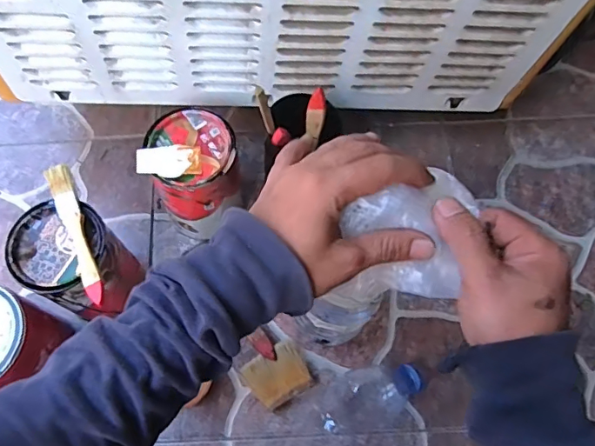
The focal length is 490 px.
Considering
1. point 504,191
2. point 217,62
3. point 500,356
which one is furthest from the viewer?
point 504,191

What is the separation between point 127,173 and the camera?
661 millimetres

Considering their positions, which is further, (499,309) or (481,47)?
(481,47)

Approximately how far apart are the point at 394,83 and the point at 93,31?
33.1 cm

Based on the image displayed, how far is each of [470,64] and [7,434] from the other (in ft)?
1.809

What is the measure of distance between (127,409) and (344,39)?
417 millimetres

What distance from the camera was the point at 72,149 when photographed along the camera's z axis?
68.3 centimetres

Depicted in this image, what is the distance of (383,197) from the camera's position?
0.989ft

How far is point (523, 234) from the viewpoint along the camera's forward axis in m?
0.299

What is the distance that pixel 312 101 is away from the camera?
0.526 meters

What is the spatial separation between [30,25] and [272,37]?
0.772 feet

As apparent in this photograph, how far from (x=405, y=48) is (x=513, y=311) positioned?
1.166 feet

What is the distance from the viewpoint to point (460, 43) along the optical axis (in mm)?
534

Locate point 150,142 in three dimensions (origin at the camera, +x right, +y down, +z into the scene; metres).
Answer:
(-0.161, -0.087, 0.529)

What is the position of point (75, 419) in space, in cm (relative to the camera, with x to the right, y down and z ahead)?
(-10.3, 9.1, 21.5)

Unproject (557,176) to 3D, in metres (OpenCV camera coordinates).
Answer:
(0.346, -0.060, 0.694)

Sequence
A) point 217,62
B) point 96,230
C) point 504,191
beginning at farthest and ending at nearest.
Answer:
point 504,191, point 217,62, point 96,230

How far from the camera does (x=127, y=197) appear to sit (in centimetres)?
64.9

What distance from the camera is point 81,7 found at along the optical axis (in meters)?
0.450

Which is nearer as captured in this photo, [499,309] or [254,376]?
[499,309]

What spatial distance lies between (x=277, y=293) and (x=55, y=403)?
0.400ft

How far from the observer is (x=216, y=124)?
538 mm

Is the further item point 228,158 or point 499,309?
point 228,158
